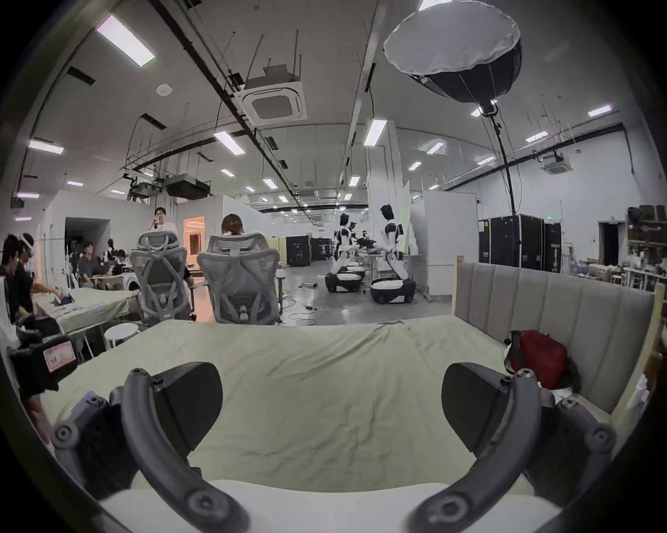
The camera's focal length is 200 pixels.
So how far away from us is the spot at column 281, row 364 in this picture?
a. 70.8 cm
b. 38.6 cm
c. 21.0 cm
a.
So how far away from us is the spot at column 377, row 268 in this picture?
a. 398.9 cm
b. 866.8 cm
a.
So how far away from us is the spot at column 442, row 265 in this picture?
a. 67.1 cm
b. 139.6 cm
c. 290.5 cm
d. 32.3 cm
c.
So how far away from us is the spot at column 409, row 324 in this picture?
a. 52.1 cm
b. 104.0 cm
b.
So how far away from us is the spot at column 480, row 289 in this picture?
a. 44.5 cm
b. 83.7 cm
b.
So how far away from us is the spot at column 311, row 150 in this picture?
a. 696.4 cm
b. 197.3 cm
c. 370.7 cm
a.
